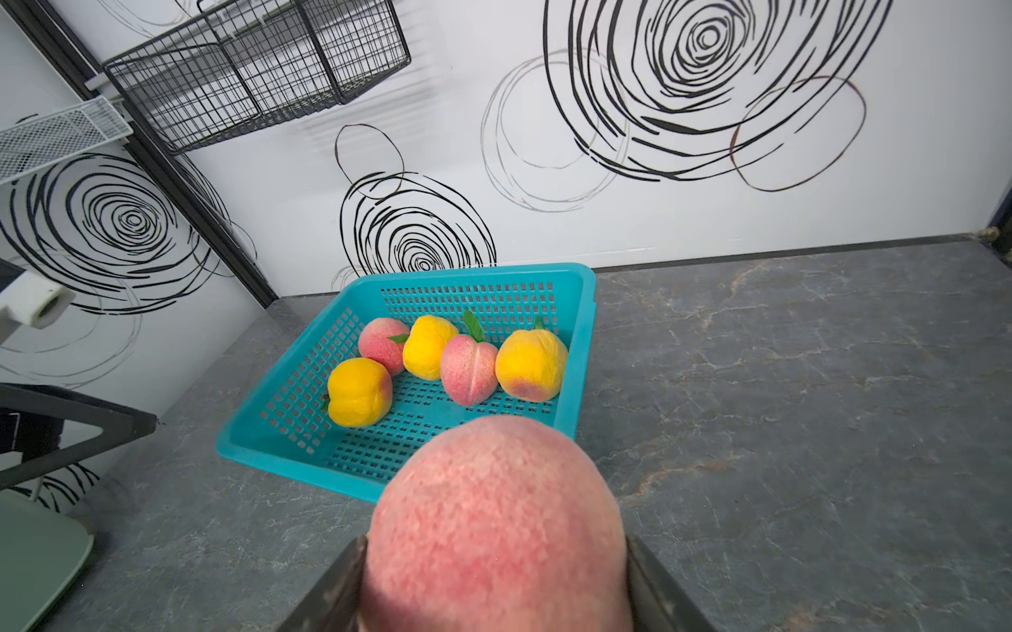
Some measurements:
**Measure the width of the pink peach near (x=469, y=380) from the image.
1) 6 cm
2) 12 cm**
1

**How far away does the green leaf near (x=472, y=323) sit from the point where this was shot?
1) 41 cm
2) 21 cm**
1

